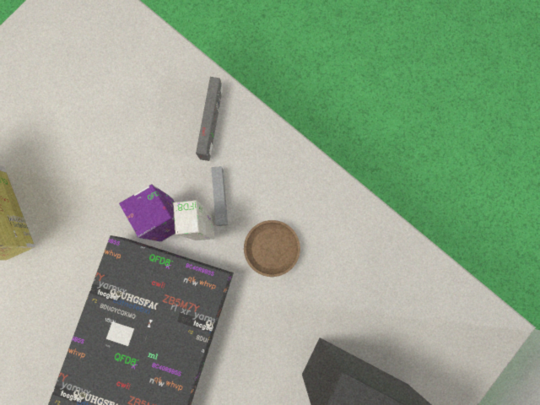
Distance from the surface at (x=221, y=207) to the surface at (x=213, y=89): 13.8 centimetres
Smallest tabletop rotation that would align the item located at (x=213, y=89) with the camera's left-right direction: 81°
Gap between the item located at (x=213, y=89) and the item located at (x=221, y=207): 1.3 centimetres
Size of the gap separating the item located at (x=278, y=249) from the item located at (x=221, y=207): 2.7 centimetres
